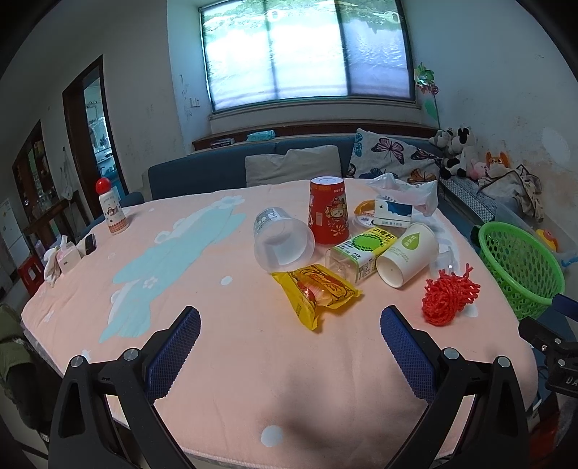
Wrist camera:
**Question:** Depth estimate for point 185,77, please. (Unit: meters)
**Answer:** 1.325

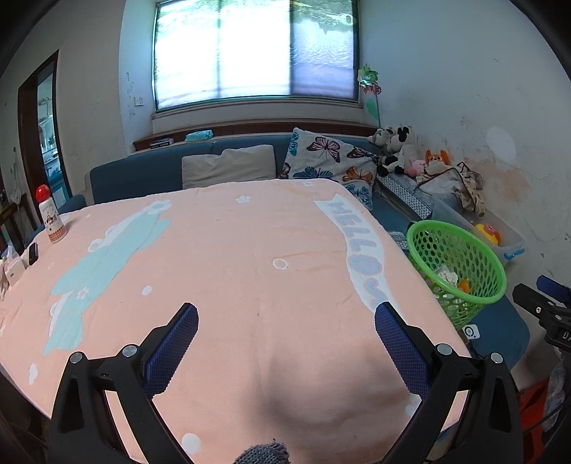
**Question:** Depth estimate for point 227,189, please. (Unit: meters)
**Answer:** 0.641

